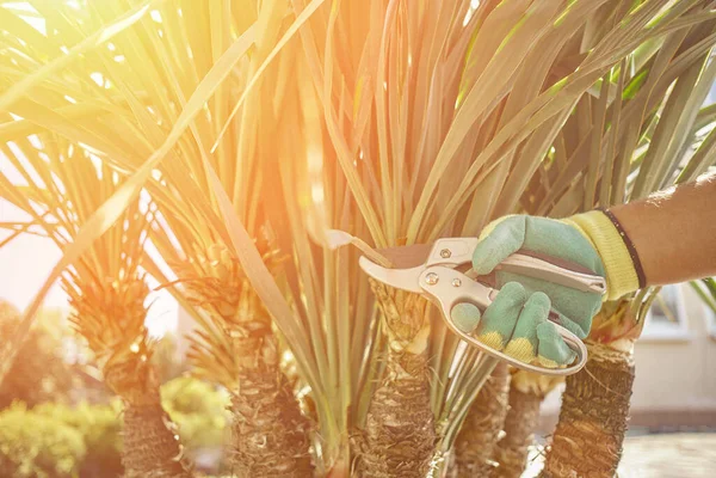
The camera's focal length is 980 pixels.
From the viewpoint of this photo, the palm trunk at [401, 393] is 842 millimetres away.
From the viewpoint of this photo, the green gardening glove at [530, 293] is 814 millimetres away.
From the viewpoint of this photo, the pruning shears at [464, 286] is 804 millimetres away.
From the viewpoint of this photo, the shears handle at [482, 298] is 807 millimetres away.
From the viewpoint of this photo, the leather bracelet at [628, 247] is 820 millimetres away.
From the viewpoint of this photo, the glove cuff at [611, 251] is 821 millimetres away.
